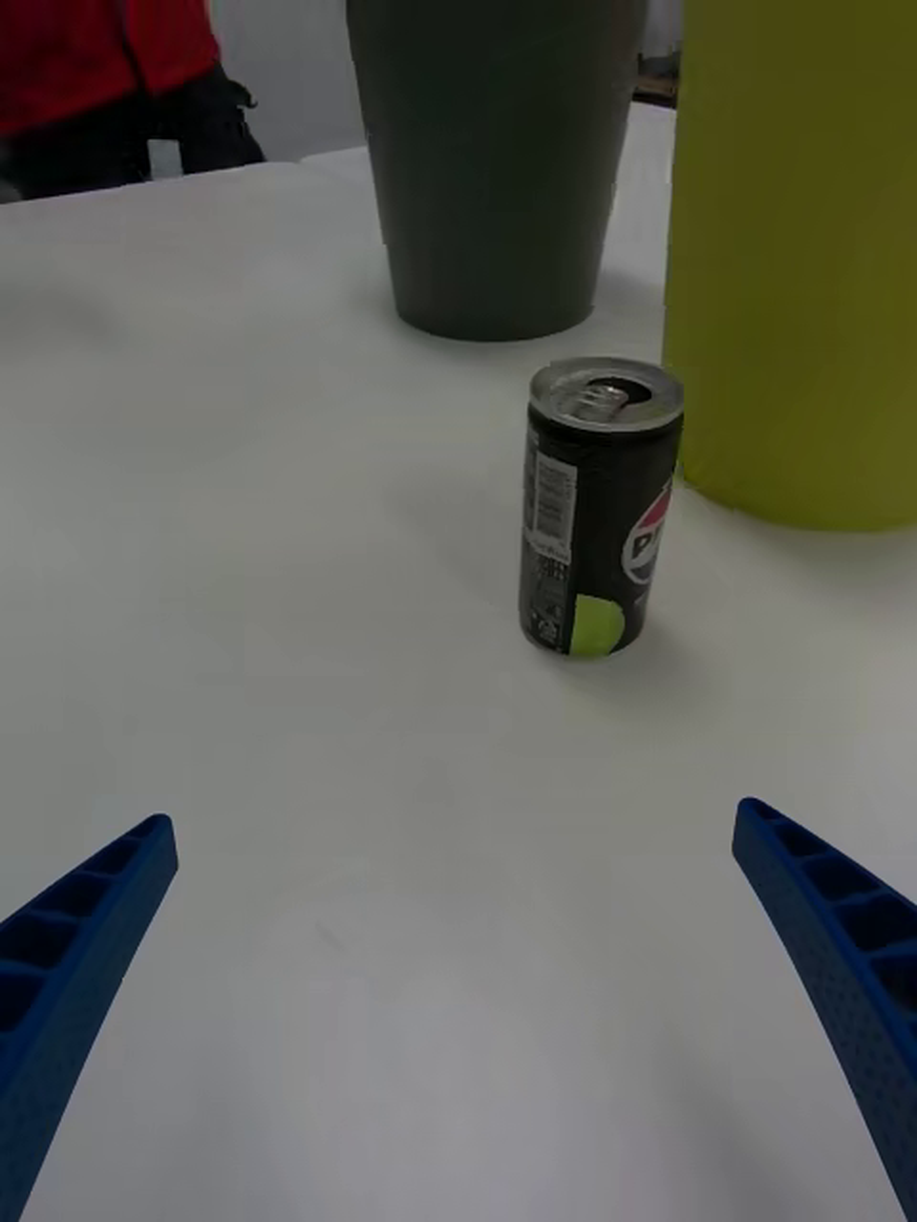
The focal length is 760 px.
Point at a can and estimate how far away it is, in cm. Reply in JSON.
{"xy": [598, 512], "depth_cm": 24.9}
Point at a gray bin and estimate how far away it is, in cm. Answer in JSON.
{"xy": [495, 172], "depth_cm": 45.6}
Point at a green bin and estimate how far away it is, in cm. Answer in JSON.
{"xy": [805, 251], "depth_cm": 28.4}
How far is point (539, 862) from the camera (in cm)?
22.5
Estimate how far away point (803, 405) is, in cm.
32.2
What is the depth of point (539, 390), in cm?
24.9
